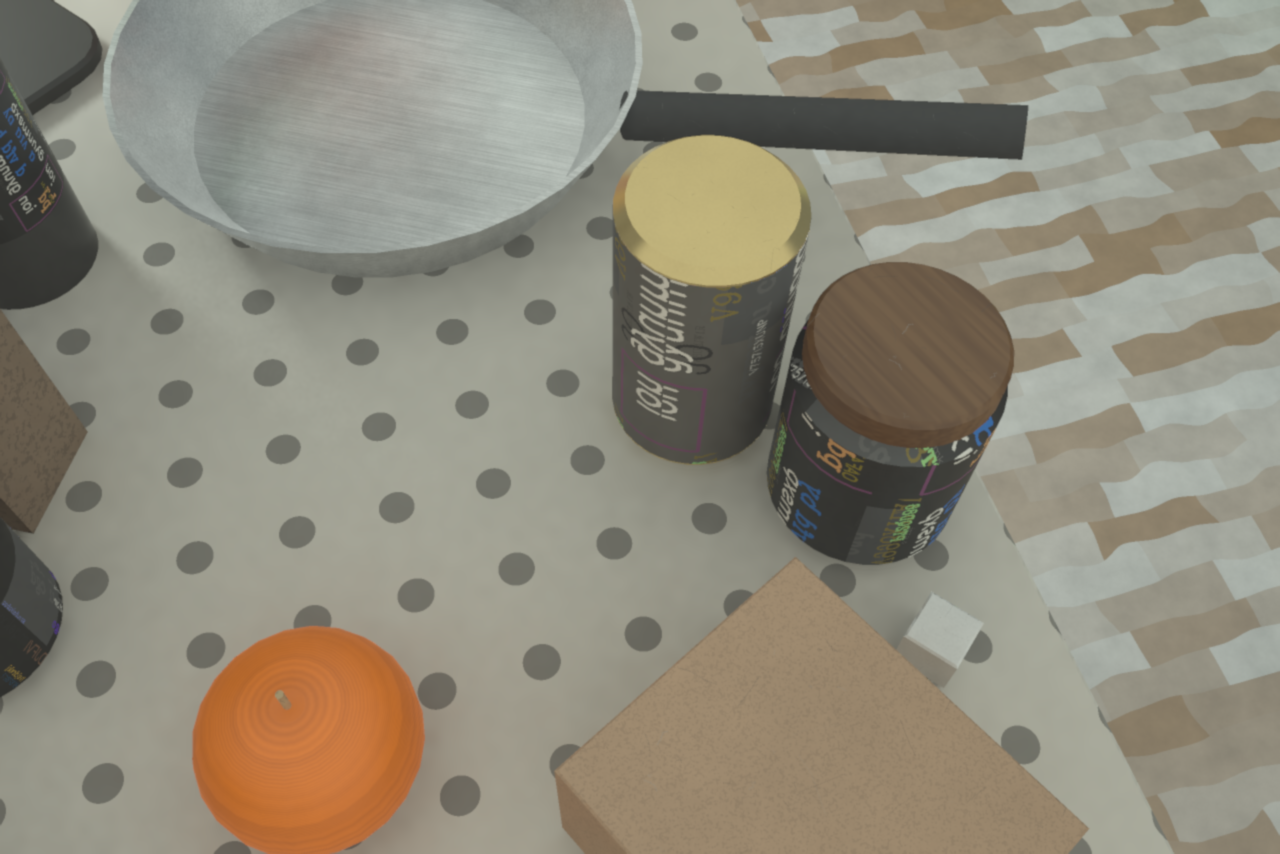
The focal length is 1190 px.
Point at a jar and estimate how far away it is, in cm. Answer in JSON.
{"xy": [887, 410], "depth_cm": 37.6}
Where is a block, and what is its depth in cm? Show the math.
Pixel: (939, 639)
Opposite edges: (912, 624), (964, 655)
Size in pixels = √((964 - 912)² + (655 - 624)²) = 61 px
Physical size ≈ 2.1 cm
Distance = focal length × physical size / size in pixels = 1190 × 2.1 / 61 = 41.0 cm
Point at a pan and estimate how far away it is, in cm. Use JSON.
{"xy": [436, 120], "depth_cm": 57.3}
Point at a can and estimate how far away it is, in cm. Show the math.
Pixel: (703, 294)
Opposite edges: (612, 297), (793, 302)
Size in pixels = √((793 - 612)² + (302 - 297)²) = 181 px
Physical size ≈ 6.2 cm
Distance = focal length × physical size / size in pixels = 1190 × 6.2 / 181 = 40.8 cm
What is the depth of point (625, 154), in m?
0.570
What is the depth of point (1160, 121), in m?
1.683
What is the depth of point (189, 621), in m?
0.441
